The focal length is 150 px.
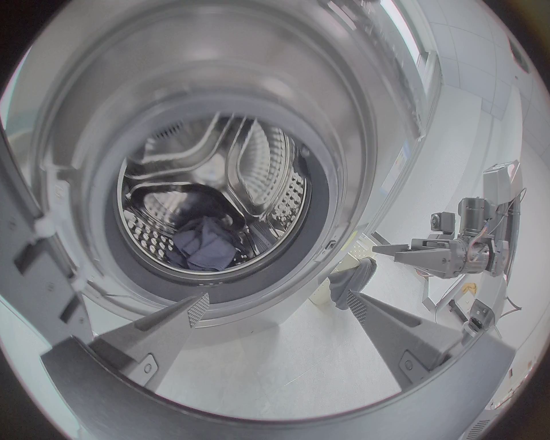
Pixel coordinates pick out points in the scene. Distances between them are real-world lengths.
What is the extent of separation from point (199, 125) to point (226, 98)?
0.294 metres

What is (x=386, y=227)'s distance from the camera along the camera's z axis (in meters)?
1.940

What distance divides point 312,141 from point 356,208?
0.165m

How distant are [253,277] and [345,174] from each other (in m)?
0.259

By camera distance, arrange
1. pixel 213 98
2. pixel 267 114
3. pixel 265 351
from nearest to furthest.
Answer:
pixel 213 98 → pixel 267 114 → pixel 265 351

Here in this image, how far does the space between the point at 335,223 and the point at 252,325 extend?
0.375 m

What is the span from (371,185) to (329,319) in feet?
2.347

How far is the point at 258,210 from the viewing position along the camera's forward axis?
540 millimetres

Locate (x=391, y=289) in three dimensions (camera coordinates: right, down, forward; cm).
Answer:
(107.3, 64.0, 107.0)

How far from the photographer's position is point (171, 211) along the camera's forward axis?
0.380 m

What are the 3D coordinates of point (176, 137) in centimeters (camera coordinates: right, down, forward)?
(-23.1, -19.3, 28.5)

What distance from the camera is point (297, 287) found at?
12.88 inches

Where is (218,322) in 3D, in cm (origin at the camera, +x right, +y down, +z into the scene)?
(-12.0, 22.4, 27.3)

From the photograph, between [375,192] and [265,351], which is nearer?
[375,192]

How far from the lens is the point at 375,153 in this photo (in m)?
0.175

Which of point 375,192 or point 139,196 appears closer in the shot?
point 375,192

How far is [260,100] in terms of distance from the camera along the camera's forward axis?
8.9cm

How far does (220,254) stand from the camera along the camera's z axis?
0.326 meters

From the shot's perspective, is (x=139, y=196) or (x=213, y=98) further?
(x=139, y=196)

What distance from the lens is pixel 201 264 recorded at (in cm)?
29.6

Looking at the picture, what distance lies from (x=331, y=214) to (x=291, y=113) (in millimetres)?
159

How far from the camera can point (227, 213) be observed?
477mm

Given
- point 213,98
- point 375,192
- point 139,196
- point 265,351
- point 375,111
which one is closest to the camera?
point 213,98
